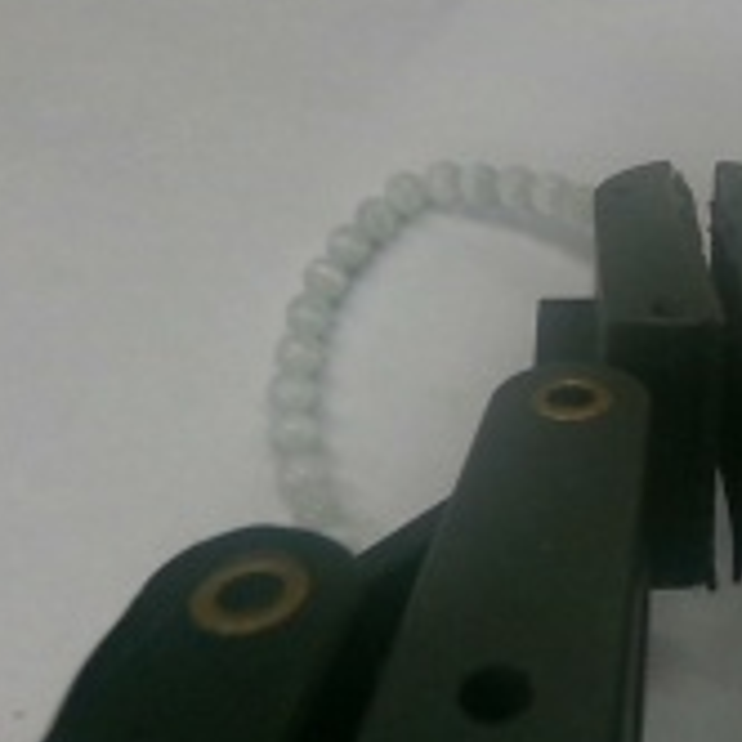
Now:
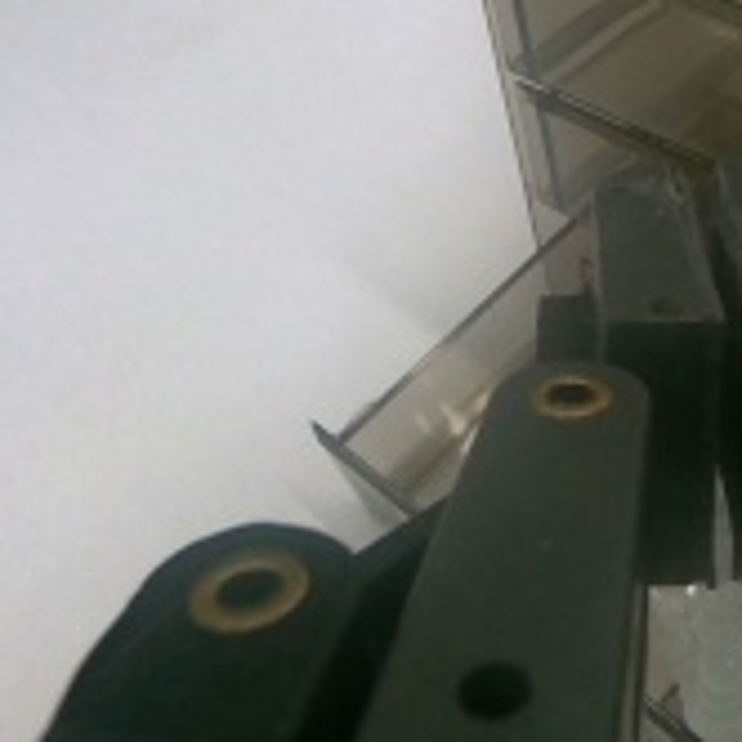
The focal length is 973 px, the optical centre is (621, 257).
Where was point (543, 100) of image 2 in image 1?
out of view
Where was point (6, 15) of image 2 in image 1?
out of view
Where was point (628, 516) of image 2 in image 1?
on the gripper
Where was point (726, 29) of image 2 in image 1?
out of view
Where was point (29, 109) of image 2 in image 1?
out of view
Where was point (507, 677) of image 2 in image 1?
on the gripper
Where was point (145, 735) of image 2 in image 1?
on the gripper
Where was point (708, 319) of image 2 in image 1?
on the gripper
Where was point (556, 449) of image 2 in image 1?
on the gripper
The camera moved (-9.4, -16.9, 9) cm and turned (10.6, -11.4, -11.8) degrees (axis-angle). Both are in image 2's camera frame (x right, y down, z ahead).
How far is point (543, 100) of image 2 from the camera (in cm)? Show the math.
Same point in image 1: out of view, so can't triangulate
Estimated depth: about 17.9 cm
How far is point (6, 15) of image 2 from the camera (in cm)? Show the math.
Same point in image 1: out of view, so can't triangulate
Estimated depth: about 35.3 cm
